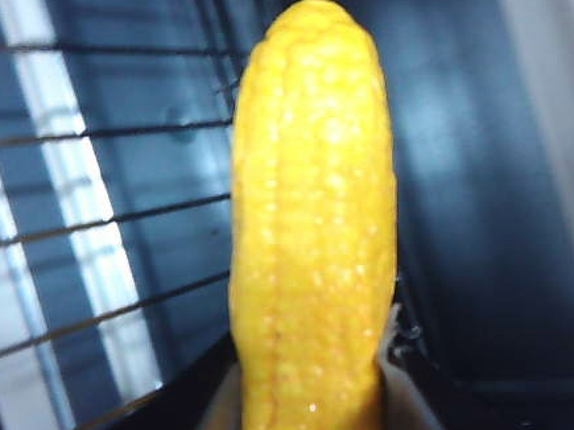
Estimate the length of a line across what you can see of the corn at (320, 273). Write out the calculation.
Real size: about 3.2 cm
Opposite edges: (231, 273), (393, 273)
Size in the image = 393 - 231 = 162 px
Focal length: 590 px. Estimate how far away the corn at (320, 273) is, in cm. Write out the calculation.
Distance from the camera = focal length * real size / size in the image = 590 * 3.2 / 162 = 11.7 cm
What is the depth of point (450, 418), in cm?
9.1
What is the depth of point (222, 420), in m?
0.104
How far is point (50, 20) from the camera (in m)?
0.226
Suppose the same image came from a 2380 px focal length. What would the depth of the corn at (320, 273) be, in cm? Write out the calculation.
Distance from the camera = focal length * real size / size in the image = 2380 * 3.2 / 162 = 47.0 cm
